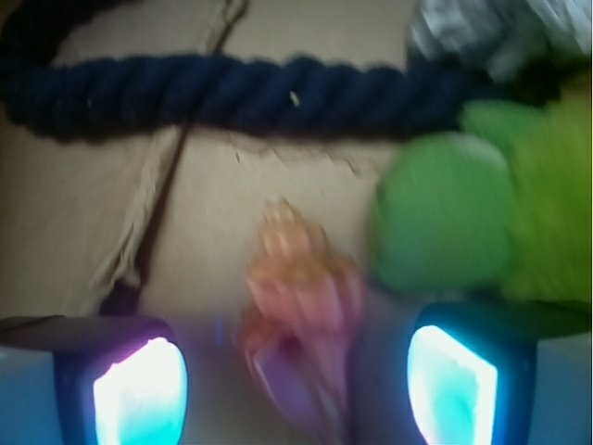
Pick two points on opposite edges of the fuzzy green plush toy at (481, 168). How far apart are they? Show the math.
Real size ~ 3.9 cm
Opposite edges: (481, 102), (481, 286)
Apparent size = 286 - 102 = 184 px
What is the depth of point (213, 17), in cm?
9.0
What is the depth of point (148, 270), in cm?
8.9
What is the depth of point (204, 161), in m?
0.09
